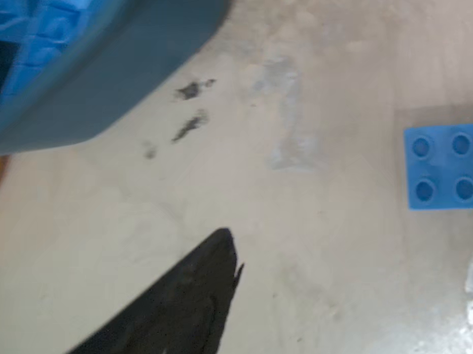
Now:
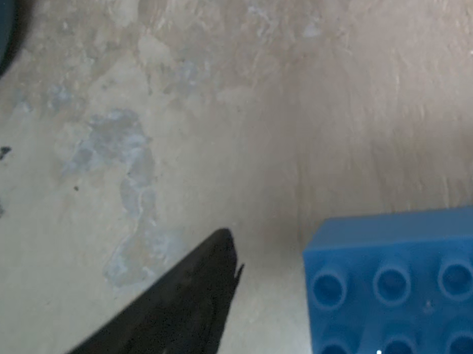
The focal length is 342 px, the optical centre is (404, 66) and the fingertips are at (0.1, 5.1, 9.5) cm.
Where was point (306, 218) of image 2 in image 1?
[399, 126]
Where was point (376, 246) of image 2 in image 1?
[450, 127]
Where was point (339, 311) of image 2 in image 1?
[427, 161]
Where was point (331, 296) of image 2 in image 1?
[422, 151]
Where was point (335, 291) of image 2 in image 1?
[425, 149]
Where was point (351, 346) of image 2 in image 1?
[434, 184]
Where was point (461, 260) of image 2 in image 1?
out of view
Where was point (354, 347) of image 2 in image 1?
[437, 185]
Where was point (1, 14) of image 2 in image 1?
out of view
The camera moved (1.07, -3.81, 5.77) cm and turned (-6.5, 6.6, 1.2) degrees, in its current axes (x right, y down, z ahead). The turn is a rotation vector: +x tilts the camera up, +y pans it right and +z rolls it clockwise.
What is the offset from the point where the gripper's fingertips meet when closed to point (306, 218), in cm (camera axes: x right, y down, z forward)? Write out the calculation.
In image 1: (399, 126)
Lens distortion: small
With the camera's turn undone = (399, 126) rotated by (6.5, -6.6, -1.2) degrees = (360, 87)
Parallax in y = 87 - 218 = -131 px
Pixels from centre = 87 - 66 = 21 px
Depth = (focal length * move down - pixels from centre * move ahead) / parallax = (342 * (-3.81) - 21 * 5.77) / (-131) = (-1303.02 - 121.17) / (-131) = -1424.19 / (-131) = 10.9 cm
Right of the camera: about -3.1 cm
Down from the camera: about 4.5 cm
From the fingertips = (right, down, depth) - fingertips = (-3.1, 4.5, 10.9) - (0.1, 5.1, 9.5) = (-3.2, -0.6, 1.4) cm
If I closed now, would that point be between the fingertips? maybe
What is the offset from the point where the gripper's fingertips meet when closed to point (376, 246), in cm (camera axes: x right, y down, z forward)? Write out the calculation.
In image 1: (450, 127)
Lens distortion: small
With the camera's turn undone = (450, 127) rotated by (6.5, -6.6, -1.2) degrees = (411, 87)
Parallax in y = 87 - 246 = -159 px
Pixels from centre = 87 - 66 = 21 px
Depth = (focal length * move down - pixels from centre * move ahead) / parallax = (342 * (-3.81) - 21 * 5.77) / (-159) = (-1303.02 - 121.17) / (-159) = -1424.19 / (-159) = 9.0 cm
Right of the camera: about -0.7 cm
Down from the camera: about 4.4 cm
From the fingertips = (right, down, depth) - fingertips = (-0.7, 4.4, 9.0) - (0.1, 5.1, 9.5) = (-0.8, -0.7, -0.5) cm
If I closed now, would that point be between the fingertips? yes
